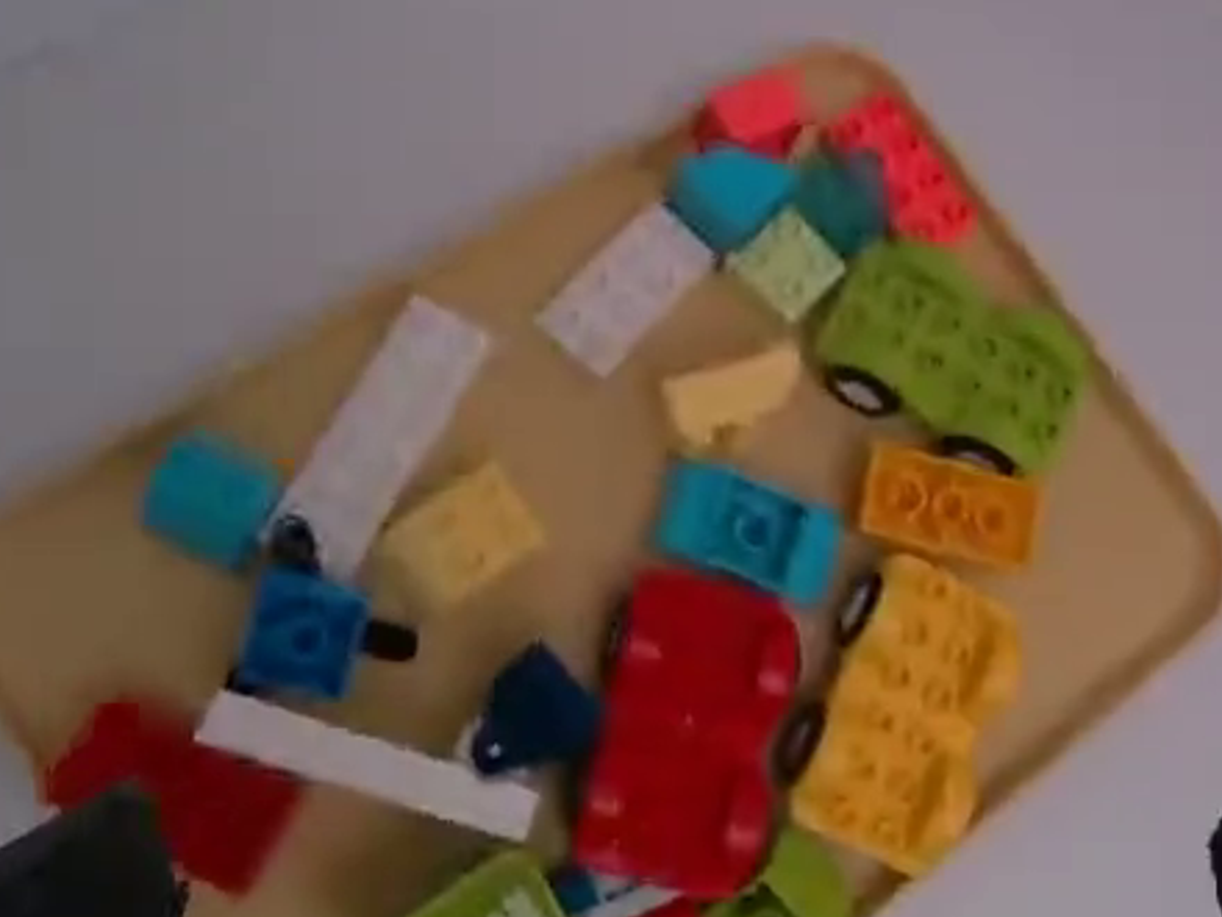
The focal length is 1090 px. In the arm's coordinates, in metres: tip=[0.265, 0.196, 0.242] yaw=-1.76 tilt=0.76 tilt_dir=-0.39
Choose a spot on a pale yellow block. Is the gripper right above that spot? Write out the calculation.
Pale yellow block: at (465, 534)
Where the gripper would land: (546, 783)
Gap right in the picture: about -0.029 m
Gap up in the picture: about 0.077 m
Picture right, in the arm's axes = (cos(yaw), sin(yaw)) = (cos(-1.76), sin(-1.76)) = (-0.188, -0.982)
Picture up, in the arm's axes = (-sin(yaw), cos(yaw)) = (0.982, -0.188)
Move = gap right * picture right + gap up * picture up = -0.029 * (-0.188, -0.982) + 0.077 * (0.982, -0.188) = (0.081, 0.014) m
Target = tip + move = (0.265, 0.196) + (0.081, 0.014) = (0.346, 0.210) m
Length of the move = sqrt(0.081^2 + 0.014^2) = 0.082 m
Lined up (within 0.02 m)? 0.082 >= 0.02, so no
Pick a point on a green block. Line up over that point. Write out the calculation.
Green block: at (787, 262)
Where the gripper would land: (546, 783)
Gap right in the picture: about 0.079 m
Gap up in the picture: about 0.179 m
Picture right, in the arm's axes = (cos(yaw), sin(yaw)) = (cos(-1.76), sin(-1.76)) = (-0.188, -0.982)
Picture up, in the arm's axes = (-sin(yaw), cos(yaw)) = (0.982, -0.188)
Move = gap right * picture right + gap up * picture up = 0.079 * (-0.188, -0.982) + 0.179 * (0.982, -0.188) = (0.161, -0.111) m
Target = tip + move = (0.265, 0.196) + (0.161, -0.111) = (0.426, 0.085) m
Length of the move = sqrt(0.161^2 + (-0.111)^2) = 0.196 m
Already lined up (within 0.02 m)? 0.196 >= 0.02, so no
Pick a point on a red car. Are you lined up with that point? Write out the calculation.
Red car: at (706, 651)
Where the gripper would land: (546, 783)
Gap right in the picture: about 0.048 m
Gap up in the picture: about 0.040 m
Picture right, in the arm's axes = (cos(yaw), sin(yaw)) = (cos(-1.76), sin(-1.76)) = (-0.188, -0.982)
Picture up, in the arm's axes = (-sin(yaw), cos(yaw)) = (0.982, -0.188)
Move = gap right * picture right + gap up * picture up = 0.048 * (-0.188, -0.982) + 0.040 * (0.982, -0.188) = (0.030, -0.055) m
Target = tip + move = (0.265, 0.196) + (0.030, -0.055) = (0.295, 0.141) m
Length of the move = sqrt(0.030^2 + (-0.055)^2) = 0.063 m
Lined up (within 0.02 m)? 0.063 >= 0.02, so no
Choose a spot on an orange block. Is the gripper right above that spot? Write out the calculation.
Orange block: at (945, 507)
Where the gripper would land: (546, 783)
Gap right in the picture: about 0.136 m
Gap up in the picture: about 0.092 m
Picture right, in the arm's axes = (cos(yaw), sin(yaw)) = (cos(-1.76), sin(-1.76)) = (-0.188, -0.982)
Picture up, in the arm's axes = (-sin(yaw), cos(yaw)) = (0.982, -0.188)
Move = gap right * picture right + gap up * picture up = 0.136 * (-0.188, -0.982) + 0.092 * (0.982, -0.188) = (0.065, -0.151) m
Target = tip + move = (0.265, 0.196) + (0.065, -0.151) = (0.330, 0.045) m
Length of the move = sqrt(0.065^2 + (-0.151)^2) = 0.164 m
Lined up (within 0.02 m)? 0.164 >= 0.02, so no
